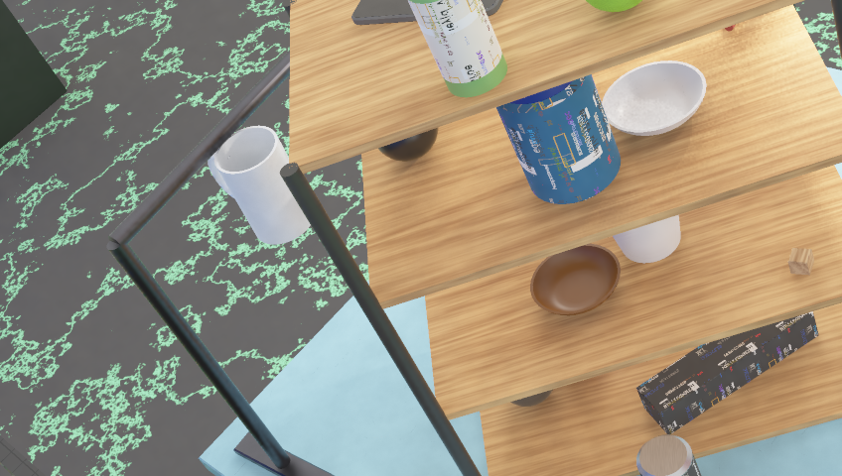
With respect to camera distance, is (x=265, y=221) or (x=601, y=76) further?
(x=265, y=221)

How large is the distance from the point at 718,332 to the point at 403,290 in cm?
30.6

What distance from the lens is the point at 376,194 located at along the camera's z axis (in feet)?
4.090

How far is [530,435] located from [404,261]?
1.148ft

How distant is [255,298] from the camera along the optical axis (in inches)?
110.37

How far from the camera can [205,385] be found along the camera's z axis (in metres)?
2.671

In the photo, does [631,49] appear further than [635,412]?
No

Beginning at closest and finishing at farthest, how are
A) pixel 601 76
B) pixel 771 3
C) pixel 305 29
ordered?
pixel 771 3 < pixel 305 29 < pixel 601 76

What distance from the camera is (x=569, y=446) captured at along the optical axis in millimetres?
1388

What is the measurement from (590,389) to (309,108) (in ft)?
1.754

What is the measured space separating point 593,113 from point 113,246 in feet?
1.640

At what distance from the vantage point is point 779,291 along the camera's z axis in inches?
47.54

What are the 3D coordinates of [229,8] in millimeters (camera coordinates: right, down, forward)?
(-565, -679, 3753)

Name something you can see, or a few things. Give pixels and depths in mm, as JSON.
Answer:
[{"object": "bowl", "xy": [654, 97], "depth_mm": 1190}, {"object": "box", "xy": [720, 370], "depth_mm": 1335}]

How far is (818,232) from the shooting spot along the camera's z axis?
1.240m

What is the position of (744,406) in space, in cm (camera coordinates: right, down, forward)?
(34.2, 17.8, 134.2)

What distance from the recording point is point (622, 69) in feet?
4.075

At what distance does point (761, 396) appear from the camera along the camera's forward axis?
1.343 m
